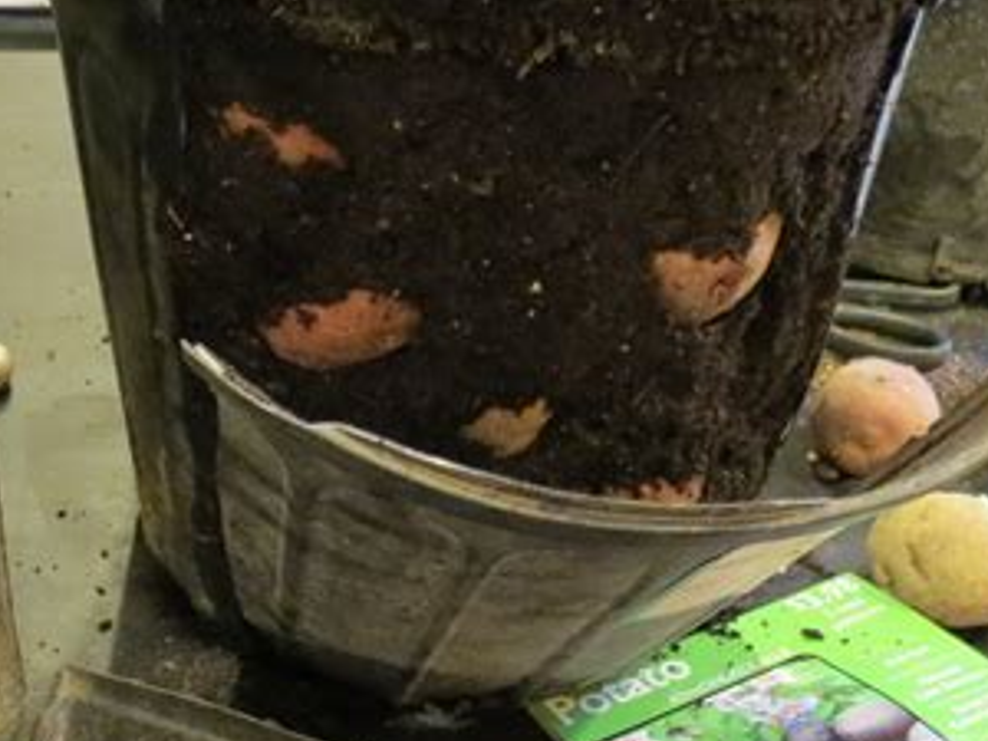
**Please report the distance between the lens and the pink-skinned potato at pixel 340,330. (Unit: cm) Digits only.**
62.7

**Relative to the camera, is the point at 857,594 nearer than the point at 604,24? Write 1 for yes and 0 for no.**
0

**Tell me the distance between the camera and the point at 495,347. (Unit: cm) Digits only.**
62.5

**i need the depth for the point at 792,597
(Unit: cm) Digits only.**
82.1

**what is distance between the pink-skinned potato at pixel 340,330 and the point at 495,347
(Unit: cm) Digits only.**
4.3

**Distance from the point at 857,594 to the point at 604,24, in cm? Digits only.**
30.9

